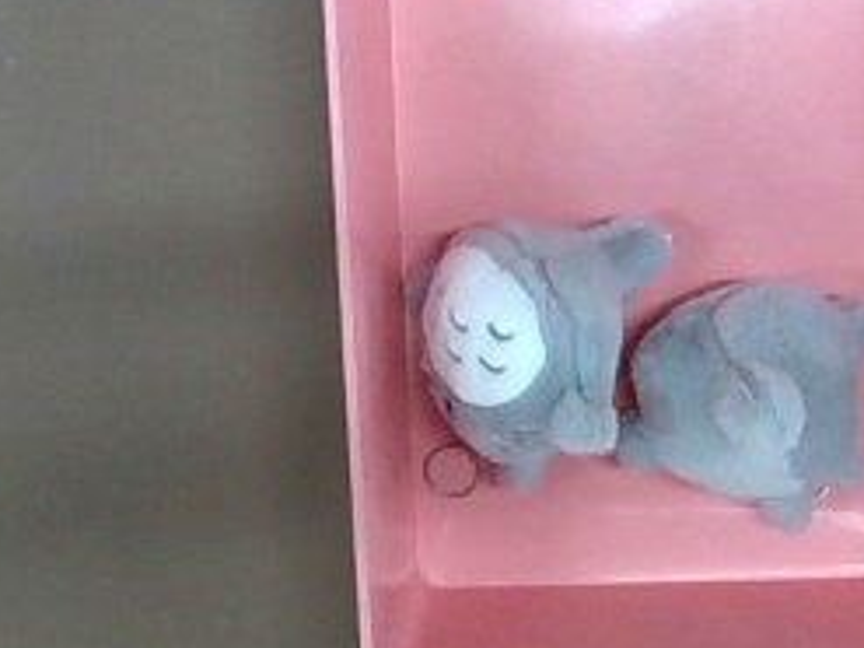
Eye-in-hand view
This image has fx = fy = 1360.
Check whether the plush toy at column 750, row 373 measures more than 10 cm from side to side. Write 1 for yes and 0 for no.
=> 0
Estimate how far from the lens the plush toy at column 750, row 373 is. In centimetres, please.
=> 49
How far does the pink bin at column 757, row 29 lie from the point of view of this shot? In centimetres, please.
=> 55
